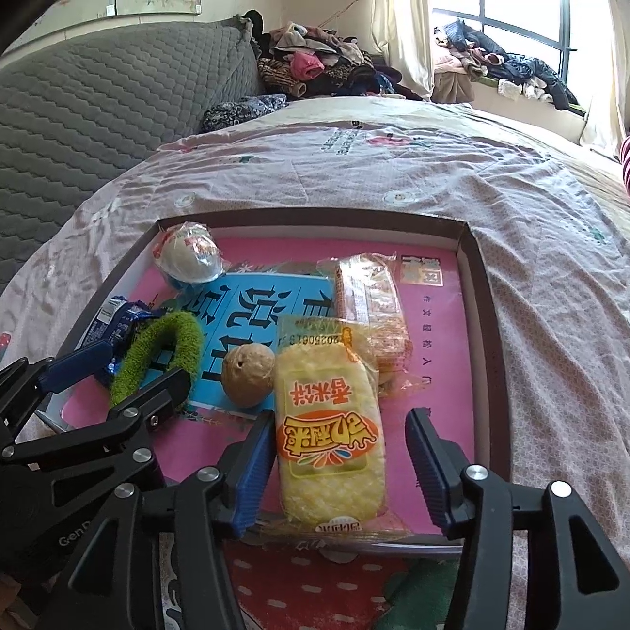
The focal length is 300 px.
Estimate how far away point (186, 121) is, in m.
0.712
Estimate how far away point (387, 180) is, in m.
0.312
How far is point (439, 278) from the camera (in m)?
0.215
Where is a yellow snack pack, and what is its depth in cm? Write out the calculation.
Location: (329, 423)
Opposite edges: (276, 426), (381, 421)
Span in the image = √((381 − 276)² + (426 − 421)²) = 105 px
Actual span ≈ 3.9 cm
Depth = focal length × actual span / span in the image = 300 × 3.9 / 105 = 11.1 cm
